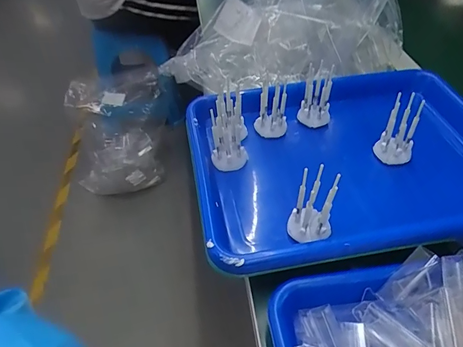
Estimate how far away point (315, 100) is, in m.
0.442
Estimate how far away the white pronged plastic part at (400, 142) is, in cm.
40.3
